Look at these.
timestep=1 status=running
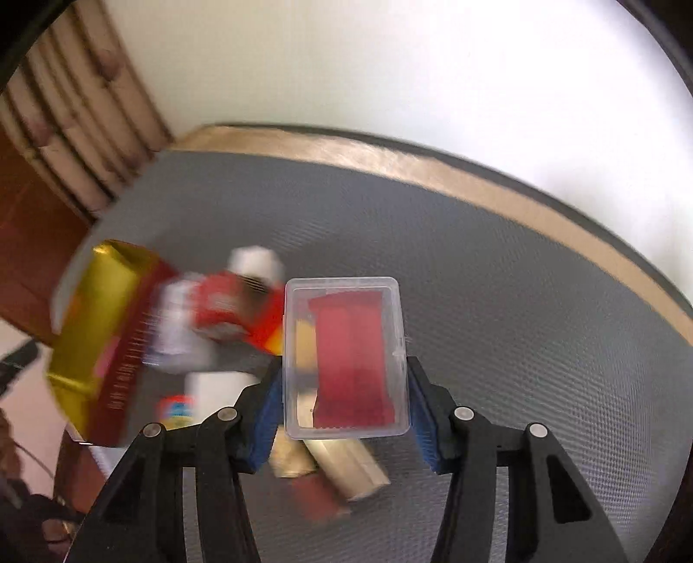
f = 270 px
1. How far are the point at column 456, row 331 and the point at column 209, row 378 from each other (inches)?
8.2 in.
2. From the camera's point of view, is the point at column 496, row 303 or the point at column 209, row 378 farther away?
The point at column 496, row 303.
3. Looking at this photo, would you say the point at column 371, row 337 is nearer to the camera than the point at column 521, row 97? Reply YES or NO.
YES.
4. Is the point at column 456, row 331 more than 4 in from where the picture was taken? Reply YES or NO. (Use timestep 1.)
YES.
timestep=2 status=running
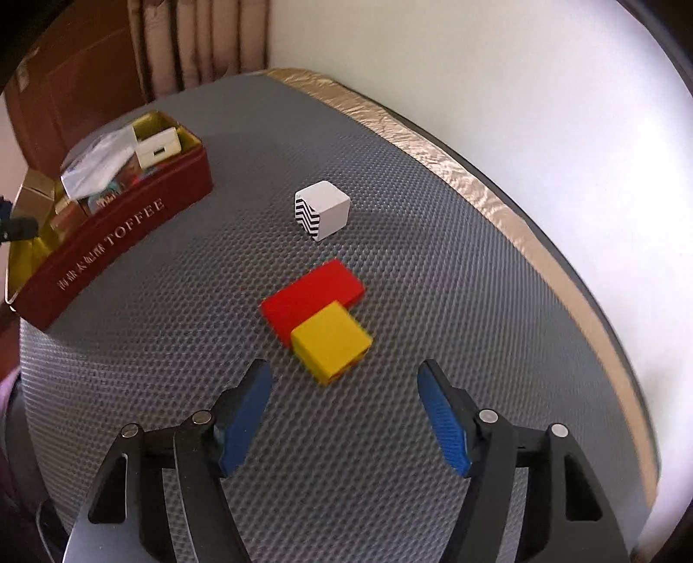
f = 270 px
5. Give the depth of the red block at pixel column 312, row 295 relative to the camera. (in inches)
6.6 in.
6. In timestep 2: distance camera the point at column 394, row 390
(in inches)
6.4 in.
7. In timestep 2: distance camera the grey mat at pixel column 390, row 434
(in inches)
5.8 in.
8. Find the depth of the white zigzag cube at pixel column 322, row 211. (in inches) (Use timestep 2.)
7.5 in.
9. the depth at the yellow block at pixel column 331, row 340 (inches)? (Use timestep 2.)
5.5 in.
